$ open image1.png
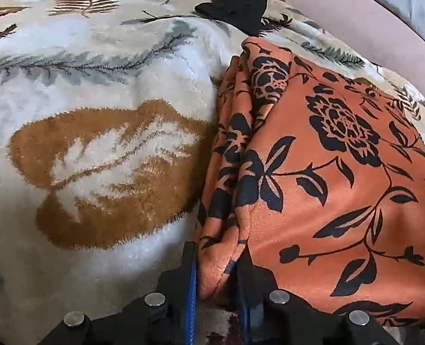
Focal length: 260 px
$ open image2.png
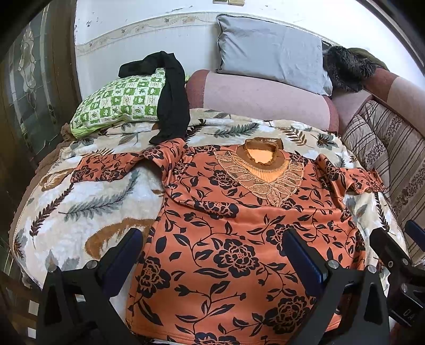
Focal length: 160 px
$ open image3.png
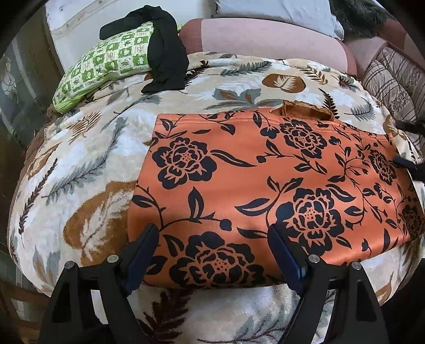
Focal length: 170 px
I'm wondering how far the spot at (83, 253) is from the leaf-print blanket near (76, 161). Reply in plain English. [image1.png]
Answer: Straight-line distance, the leaf-print blanket near (76, 161) to the spot at (83, 253): 5.7 centimeters.
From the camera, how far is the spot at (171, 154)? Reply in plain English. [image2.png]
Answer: The distance between the lens and the spot at (171, 154) is 35.3 centimeters.
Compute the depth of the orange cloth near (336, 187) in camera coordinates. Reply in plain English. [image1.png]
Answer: The photo places the orange cloth near (336, 187) at a depth of 13.6 centimeters.
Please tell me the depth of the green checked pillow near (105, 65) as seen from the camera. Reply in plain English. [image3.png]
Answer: The z-distance from the camera to the green checked pillow near (105, 65) is 34.9 centimeters.
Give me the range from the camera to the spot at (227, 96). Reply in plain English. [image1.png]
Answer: From where the picture was taken, the spot at (227, 96) is about 19.5 centimeters away.
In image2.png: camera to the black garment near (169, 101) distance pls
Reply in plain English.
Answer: The estimated depth of the black garment near (169, 101) from the camera is 52.0 centimeters.
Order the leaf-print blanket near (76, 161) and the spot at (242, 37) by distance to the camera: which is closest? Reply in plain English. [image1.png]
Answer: Looking at the leaf-print blanket near (76, 161) and the spot at (242, 37), what sits nearer the lens is the leaf-print blanket near (76, 161).
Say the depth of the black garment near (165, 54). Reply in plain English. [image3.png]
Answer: The depth of the black garment near (165, 54) is 38.0 centimeters.
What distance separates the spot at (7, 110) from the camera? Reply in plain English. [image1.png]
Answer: Relative to the camera, the spot at (7, 110) sits at a depth of 14.3 centimeters.
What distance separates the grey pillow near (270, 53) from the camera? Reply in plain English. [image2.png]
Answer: The photo places the grey pillow near (270, 53) at a depth of 56.9 centimeters.
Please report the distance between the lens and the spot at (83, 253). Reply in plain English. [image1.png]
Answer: By my estimate, the spot at (83, 253) is 11.2 centimeters from the camera.
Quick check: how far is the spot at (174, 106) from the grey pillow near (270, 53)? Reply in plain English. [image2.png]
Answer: The Euclidean distance from the spot at (174, 106) to the grey pillow near (270, 53) measures 55.0 centimeters.
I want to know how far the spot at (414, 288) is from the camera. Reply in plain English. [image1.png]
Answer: The estimated depth of the spot at (414, 288) from the camera is 10.6 centimeters.
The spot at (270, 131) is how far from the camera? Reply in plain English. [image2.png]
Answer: In camera coordinates, the spot at (270, 131) has a depth of 59.4 centimeters.
